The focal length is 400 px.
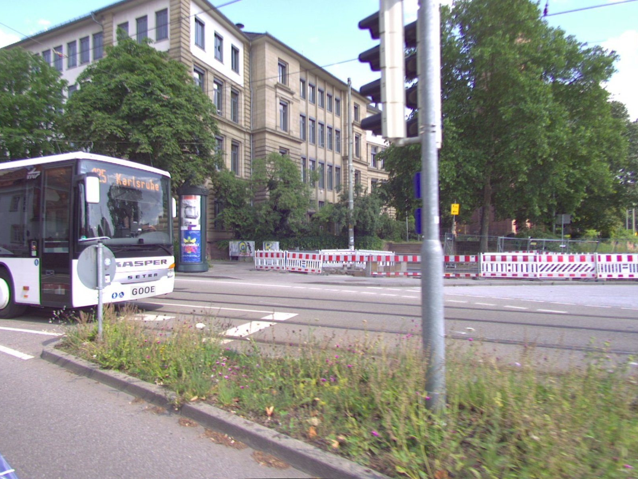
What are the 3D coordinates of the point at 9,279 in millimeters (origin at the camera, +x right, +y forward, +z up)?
(-6084, 7393, -770)

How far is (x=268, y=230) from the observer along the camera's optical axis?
2911 centimetres

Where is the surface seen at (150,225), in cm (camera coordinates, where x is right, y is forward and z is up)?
(-403, 928, 33)

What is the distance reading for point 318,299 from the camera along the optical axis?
10.1 meters

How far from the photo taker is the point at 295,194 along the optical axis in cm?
2797

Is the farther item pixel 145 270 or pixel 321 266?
pixel 321 266

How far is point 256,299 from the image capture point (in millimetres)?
10112

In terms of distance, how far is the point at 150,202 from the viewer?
29.9 feet

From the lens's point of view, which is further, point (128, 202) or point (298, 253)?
point (298, 253)

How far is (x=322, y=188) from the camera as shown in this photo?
4456 centimetres

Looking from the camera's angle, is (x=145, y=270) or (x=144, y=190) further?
(x=144, y=190)

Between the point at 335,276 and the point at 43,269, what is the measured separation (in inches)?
511

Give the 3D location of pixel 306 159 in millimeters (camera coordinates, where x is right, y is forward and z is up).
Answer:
(-1328, 41594, 8141)

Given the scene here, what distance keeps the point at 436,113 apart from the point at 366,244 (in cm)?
2280

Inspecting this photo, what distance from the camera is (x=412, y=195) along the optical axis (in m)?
36.6

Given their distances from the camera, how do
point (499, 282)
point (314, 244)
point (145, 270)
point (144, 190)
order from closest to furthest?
point (145, 270) < point (144, 190) < point (499, 282) < point (314, 244)

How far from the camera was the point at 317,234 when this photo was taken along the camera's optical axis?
2829 cm

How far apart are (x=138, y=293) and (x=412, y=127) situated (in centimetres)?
658

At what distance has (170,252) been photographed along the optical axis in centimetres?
874

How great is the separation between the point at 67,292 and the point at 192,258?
604 inches

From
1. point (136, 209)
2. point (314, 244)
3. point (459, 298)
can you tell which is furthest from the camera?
point (314, 244)

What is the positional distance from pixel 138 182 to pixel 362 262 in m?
15.6

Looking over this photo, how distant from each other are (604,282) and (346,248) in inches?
534
